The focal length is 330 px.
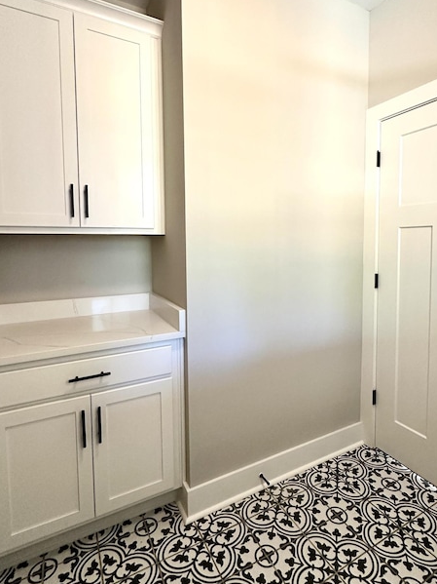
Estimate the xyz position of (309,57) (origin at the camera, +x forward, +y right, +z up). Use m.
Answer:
(1.73, 0.53, 1.37)

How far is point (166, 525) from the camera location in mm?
1764

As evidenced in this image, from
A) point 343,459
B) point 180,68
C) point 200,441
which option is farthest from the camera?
point 343,459

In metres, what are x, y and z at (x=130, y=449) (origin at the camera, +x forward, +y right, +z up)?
(1.69, -0.40, -0.73)

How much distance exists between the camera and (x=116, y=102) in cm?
168

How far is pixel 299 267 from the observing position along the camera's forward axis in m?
1.88

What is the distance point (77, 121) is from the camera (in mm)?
1632

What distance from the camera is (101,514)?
1.68m

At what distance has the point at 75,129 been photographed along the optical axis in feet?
5.36

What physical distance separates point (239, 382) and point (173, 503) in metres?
0.72

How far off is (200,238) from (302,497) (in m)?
1.48

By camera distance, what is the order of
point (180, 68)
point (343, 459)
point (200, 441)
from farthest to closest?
point (343, 459) > point (200, 441) > point (180, 68)

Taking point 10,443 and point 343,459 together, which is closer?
point 10,443

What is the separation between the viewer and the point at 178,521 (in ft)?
5.84

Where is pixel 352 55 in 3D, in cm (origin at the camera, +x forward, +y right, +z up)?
(186, 86, 151)

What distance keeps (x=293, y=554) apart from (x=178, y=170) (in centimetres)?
182

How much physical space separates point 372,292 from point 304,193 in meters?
0.81

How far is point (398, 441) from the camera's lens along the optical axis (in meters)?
2.02

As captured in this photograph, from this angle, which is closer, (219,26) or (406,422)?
(219,26)

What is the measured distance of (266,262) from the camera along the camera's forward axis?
5.84ft

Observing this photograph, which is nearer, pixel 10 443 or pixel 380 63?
pixel 10 443

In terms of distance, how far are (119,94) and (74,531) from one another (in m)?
2.11

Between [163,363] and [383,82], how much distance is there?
2102mm
